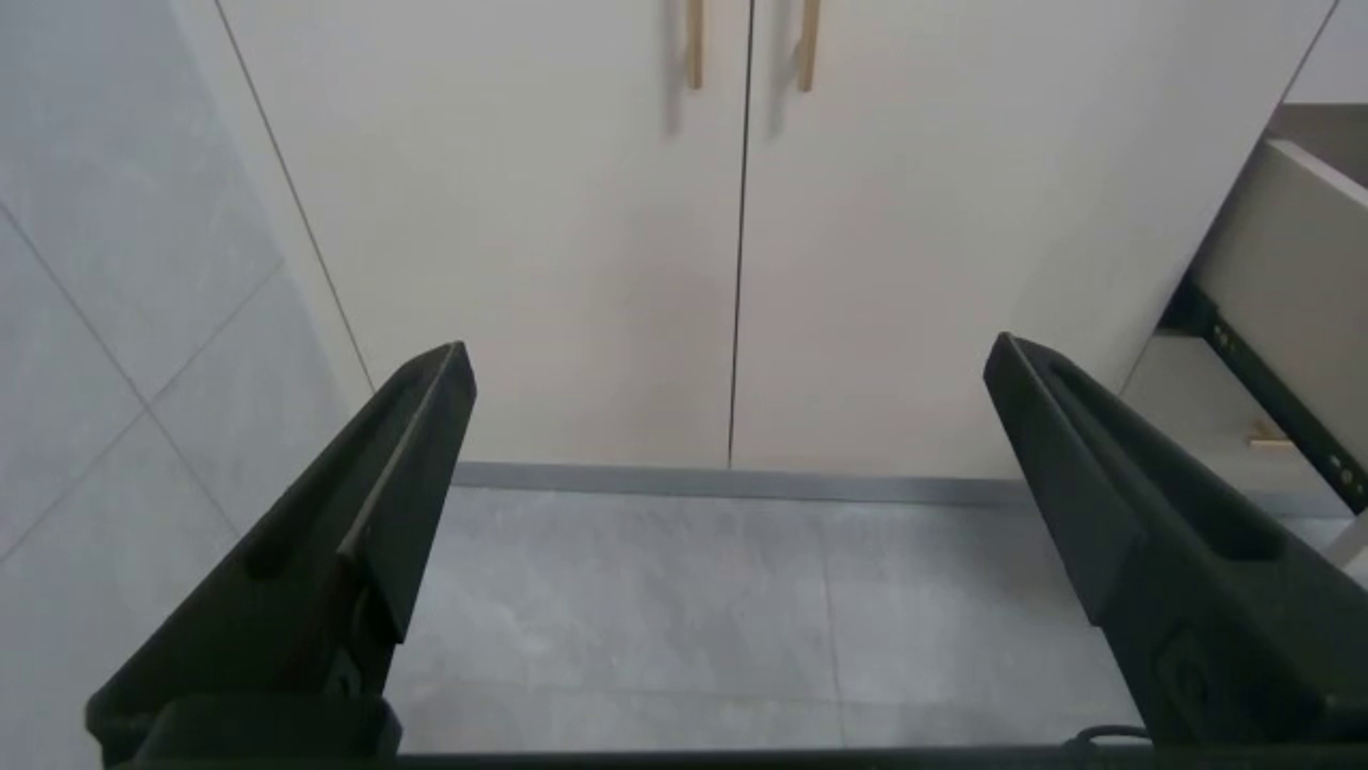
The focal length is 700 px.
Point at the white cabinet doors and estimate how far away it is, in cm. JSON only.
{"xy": [535, 212], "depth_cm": 64.8}
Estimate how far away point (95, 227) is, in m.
0.48
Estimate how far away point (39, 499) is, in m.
0.45
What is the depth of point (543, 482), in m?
1.01
